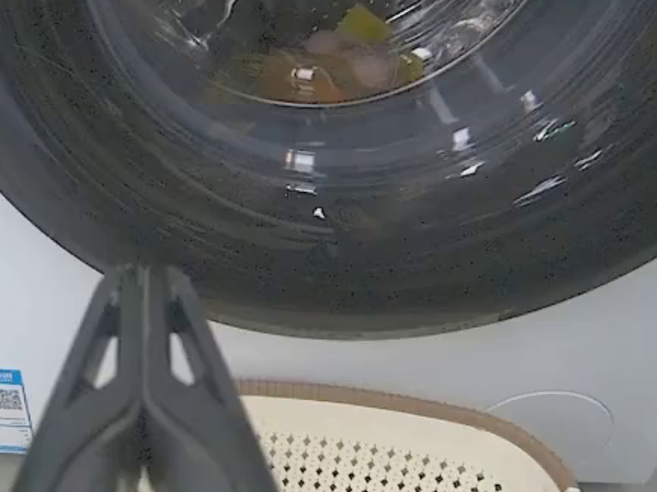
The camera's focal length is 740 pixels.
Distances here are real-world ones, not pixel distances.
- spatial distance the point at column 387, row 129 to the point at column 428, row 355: 7.2 in
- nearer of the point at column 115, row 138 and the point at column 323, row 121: the point at column 115, row 138
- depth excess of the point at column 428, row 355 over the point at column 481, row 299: 3.6 in
